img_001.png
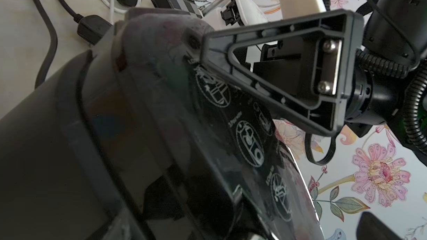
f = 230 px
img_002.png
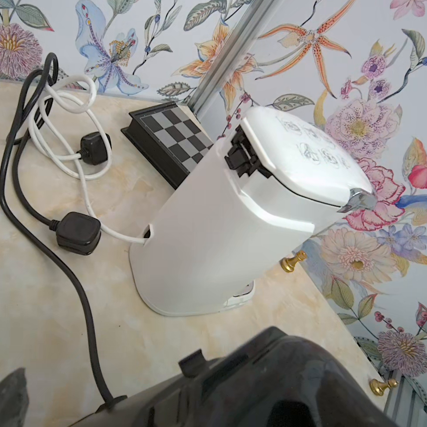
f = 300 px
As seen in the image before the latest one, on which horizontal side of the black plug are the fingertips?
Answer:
Right
